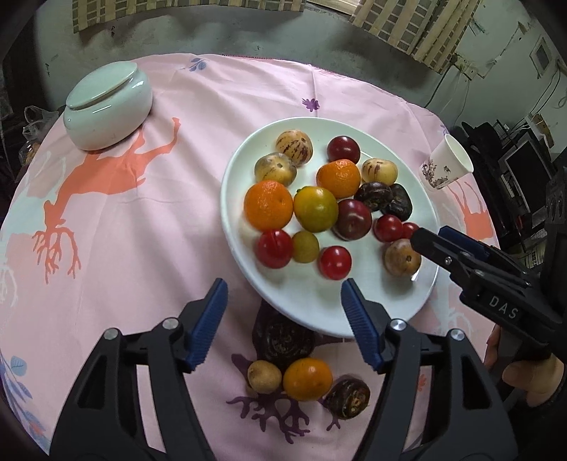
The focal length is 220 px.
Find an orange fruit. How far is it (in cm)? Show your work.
Pixel: (268, 204)
Edges: (244, 208), (292, 202)
Size in the image = sqrt((292 - 244)^2 + (208 - 202)^2) = 48 px
Real size ≈ 4.2 cm
Depth = focal length * real size / size in the image = 220 * 4.2 / 48 = 19.2 cm
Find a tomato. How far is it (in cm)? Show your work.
Pixel: (274, 245)
Edges: (254, 249), (293, 249)
Size in the image = 293 - 254 = 39 px
Real size ≈ 3.1 cm
Depth = focal length * real size / size in the image = 220 * 3.1 / 39 = 17.5 cm
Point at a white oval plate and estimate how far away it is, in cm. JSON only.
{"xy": [296, 288], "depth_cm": 18.5}
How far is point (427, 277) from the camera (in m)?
0.20
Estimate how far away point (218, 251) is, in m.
0.19
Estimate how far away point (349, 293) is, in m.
0.10
